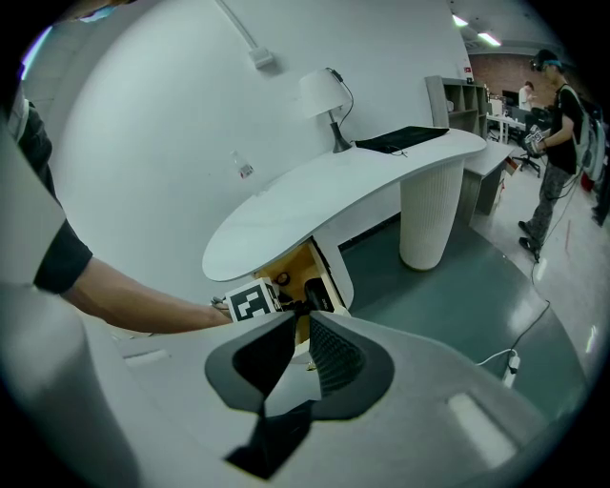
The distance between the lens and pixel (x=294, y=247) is 296 millimetres.
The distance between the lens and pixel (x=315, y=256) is 421 millimetres.
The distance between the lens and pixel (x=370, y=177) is 338 millimetres.
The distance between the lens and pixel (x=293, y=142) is 643 millimetres.
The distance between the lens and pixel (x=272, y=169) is 701 millimetres.
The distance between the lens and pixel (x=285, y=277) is 524 millimetres.
